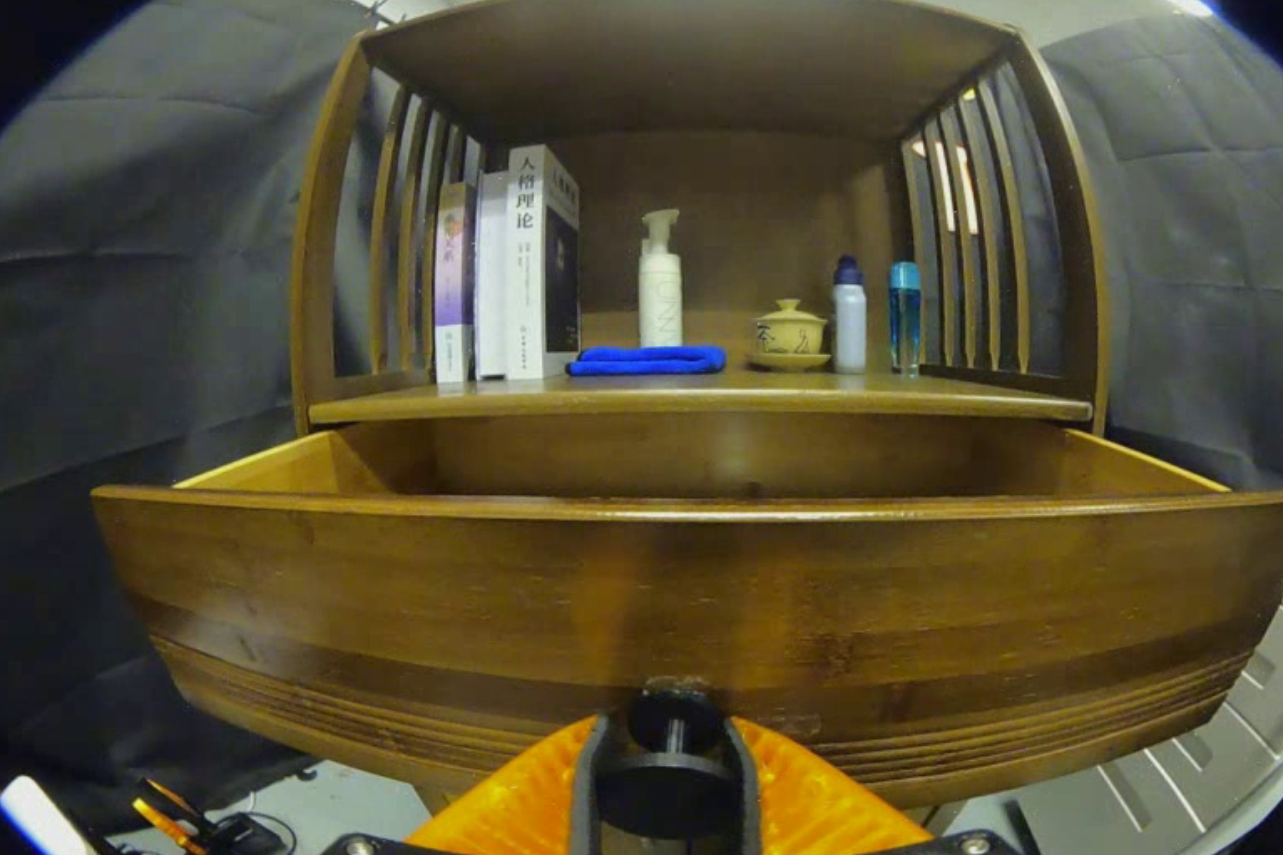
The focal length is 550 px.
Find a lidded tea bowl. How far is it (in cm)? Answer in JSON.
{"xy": [790, 333], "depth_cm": 51.2}
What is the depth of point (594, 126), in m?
0.523
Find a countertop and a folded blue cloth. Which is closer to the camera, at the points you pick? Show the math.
Countertop: at (701, 397), depth: about 29.8 cm
Folded blue cloth: at (644, 362), depth: about 49.3 cm
Compare the depths: 29.8 < 49.3
Closer: countertop
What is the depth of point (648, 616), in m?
0.139
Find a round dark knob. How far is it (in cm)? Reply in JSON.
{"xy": [669, 775], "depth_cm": 11.1}
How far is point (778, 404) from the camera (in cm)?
29.6
